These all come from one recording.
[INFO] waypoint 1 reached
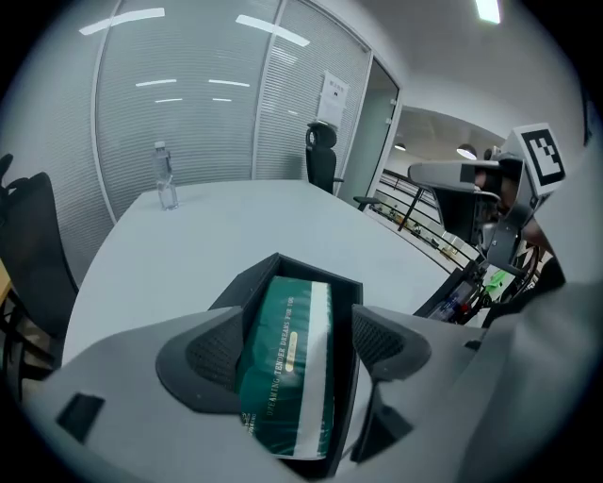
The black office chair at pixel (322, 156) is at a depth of 82 cm.
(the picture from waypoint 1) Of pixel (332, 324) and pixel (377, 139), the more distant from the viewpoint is pixel (377, 139).
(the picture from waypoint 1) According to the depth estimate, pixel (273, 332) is 11 cm from the camera.
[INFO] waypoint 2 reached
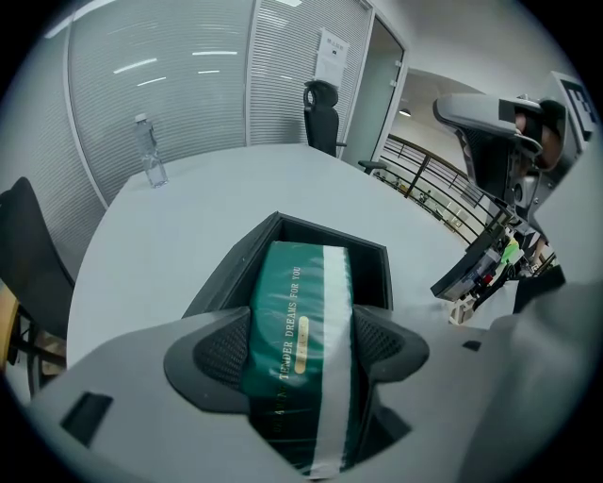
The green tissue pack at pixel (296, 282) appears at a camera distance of 10 cm.
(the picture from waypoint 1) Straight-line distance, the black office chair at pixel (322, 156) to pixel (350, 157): 107 cm.
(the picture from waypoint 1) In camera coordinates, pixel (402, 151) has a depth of 231 cm.
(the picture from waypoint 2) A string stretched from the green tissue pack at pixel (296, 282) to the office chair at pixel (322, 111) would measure 93 cm.
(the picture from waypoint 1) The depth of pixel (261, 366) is 9 cm.
